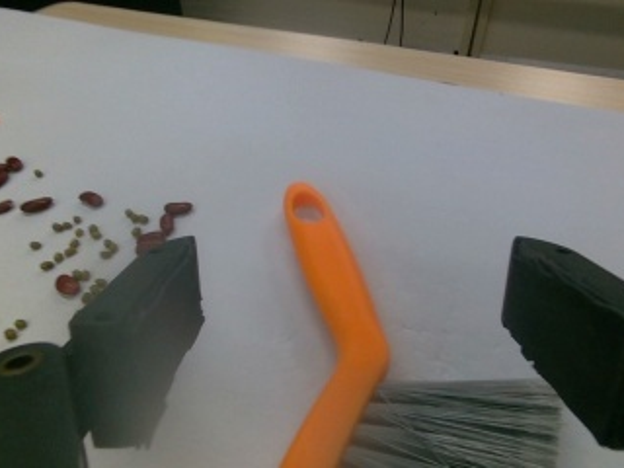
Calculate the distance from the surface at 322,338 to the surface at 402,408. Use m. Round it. 0.04
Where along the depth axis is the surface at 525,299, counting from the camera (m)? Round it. 0.09
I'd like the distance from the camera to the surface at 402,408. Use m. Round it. 0.15
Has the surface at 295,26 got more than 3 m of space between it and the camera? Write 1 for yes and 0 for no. 0
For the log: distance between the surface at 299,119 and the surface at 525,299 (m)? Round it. 0.24
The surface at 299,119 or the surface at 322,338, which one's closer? surface at 322,338
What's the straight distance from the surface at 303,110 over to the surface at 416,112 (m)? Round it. 0.08
